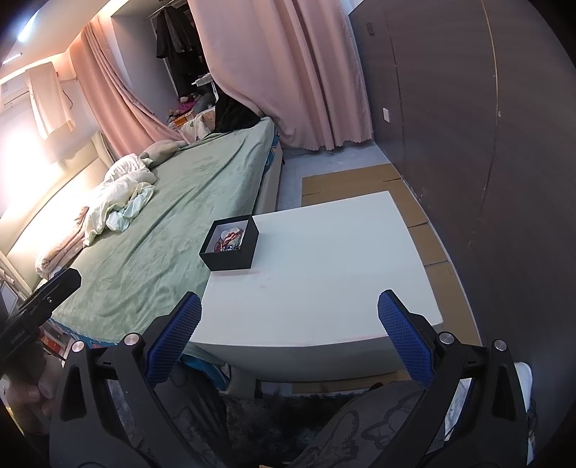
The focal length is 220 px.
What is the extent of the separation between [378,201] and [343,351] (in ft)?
1.182

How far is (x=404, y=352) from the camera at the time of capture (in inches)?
3.02

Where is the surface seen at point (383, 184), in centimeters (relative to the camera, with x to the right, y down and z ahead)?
(61.1, -29.8, 131.1)

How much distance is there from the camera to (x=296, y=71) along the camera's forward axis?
54.29 inches

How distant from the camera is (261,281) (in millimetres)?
438

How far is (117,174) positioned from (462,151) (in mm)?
1926

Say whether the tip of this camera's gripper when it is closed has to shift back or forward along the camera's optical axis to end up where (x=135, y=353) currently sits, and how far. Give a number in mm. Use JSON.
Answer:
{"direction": "back", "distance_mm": 71}

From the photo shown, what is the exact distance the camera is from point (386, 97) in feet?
3.765

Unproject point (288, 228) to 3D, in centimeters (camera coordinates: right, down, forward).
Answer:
(0.0, -0.5, 53.9)

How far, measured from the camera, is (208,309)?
1.349 feet

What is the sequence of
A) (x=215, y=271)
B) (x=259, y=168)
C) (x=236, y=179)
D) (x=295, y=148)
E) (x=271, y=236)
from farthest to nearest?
(x=295, y=148)
(x=259, y=168)
(x=236, y=179)
(x=271, y=236)
(x=215, y=271)

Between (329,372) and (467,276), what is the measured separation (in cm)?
65.3

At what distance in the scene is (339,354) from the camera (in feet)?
1.104

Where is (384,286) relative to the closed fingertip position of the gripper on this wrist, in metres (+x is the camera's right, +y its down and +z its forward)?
(0.164, 0.059, 0.222)

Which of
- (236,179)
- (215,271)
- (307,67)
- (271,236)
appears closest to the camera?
(215,271)

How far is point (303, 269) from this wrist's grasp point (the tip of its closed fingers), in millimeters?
309

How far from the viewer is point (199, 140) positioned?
1.634 meters

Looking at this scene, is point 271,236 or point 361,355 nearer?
point 361,355

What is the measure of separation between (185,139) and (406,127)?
6.067 ft

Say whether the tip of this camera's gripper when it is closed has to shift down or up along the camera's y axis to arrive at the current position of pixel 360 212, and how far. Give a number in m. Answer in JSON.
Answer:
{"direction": "up", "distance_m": 0.081}

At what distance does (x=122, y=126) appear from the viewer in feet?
5.496

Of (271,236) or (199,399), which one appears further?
(271,236)

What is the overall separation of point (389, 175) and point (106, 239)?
5.817 ft

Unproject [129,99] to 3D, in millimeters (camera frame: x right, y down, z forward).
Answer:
(-1539, -1273, 1434)

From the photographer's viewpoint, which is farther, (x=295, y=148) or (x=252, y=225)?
(x=295, y=148)

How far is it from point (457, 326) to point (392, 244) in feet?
1.805

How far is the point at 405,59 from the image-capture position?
0.694 m
